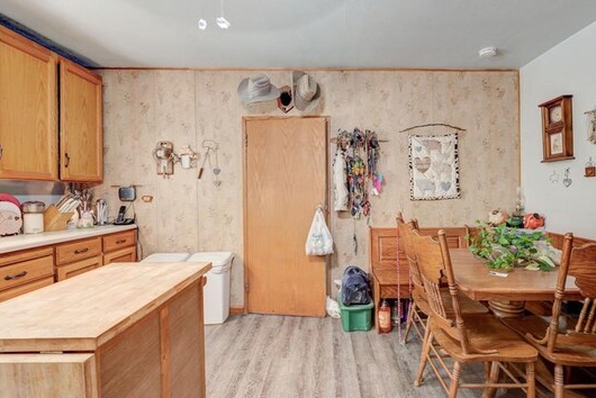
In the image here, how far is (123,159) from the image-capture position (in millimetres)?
3138

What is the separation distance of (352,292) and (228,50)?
7.92 feet

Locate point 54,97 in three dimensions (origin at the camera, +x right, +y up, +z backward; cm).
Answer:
(-198, 84, -254)

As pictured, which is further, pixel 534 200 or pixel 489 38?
pixel 534 200

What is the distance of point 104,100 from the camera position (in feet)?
10.2

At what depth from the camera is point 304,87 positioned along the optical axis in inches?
111

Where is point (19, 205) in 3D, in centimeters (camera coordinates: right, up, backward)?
(-222, -4, -254)

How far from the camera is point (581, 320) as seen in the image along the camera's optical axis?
1.25m

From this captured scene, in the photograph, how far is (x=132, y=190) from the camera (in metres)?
3.12

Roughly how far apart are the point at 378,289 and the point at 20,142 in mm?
3015

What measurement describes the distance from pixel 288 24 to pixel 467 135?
2.10 meters

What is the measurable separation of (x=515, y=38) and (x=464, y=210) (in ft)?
5.31

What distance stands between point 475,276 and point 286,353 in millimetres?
1507

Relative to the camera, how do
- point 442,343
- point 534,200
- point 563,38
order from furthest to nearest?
point 534,200, point 563,38, point 442,343

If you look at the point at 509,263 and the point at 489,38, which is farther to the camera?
the point at 489,38

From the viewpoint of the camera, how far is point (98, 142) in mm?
3013

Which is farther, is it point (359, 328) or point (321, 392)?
point (359, 328)

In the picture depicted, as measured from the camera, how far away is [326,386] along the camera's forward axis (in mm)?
1922

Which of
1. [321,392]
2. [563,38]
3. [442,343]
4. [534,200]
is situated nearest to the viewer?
[442,343]

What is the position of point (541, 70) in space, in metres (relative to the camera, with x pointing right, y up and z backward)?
(2.30, 1.21, -2.54)

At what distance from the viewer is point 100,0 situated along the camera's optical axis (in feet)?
6.47

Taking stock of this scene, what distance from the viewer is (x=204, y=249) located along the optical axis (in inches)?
123

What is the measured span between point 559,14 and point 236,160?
290cm
